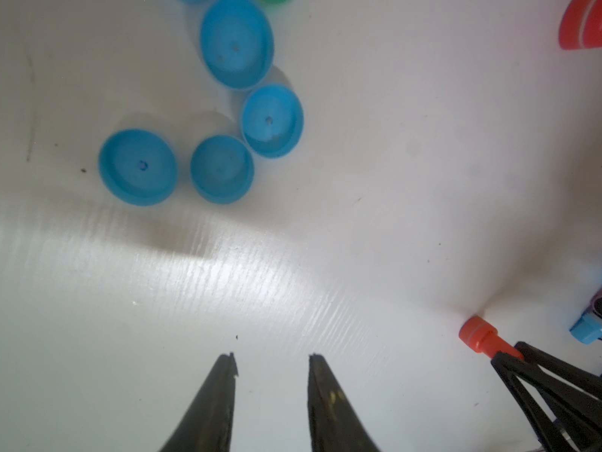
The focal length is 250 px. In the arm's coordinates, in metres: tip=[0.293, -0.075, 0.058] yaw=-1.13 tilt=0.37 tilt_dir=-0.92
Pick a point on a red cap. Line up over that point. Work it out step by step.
Red cap: at (479, 335)
Going straight down, the gripper lands at: (241, 292)
Gap right in the picture ~ 0.205 m
Gap up in the picture ~ -0.084 m
Picture right, in the arm's axes = (cos(yaw), sin(yaw)) = (cos(-1.13), sin(-1.13)) = (0.427, -0.904)
Picture up, in the arm's axes = (-sin(yaw), cos(yaw)) = (0.904, 0.427)
Move = gap right * picture right + gap up * picture up = 0.205 * (0.427, -0.904) + (-0.084) * (0.904, 0.427) = (0.012, -0.221) m
Goal = tip + move = (0.293, -0.075) + (0.012, -0.221) = (0.305, -0.296) m
Length of the move = sqrt(0.012**2 + (-0.221)**2) = 0.221 m
Already lined up (within 0.02 m)? 0.221 >= 0.02, so no
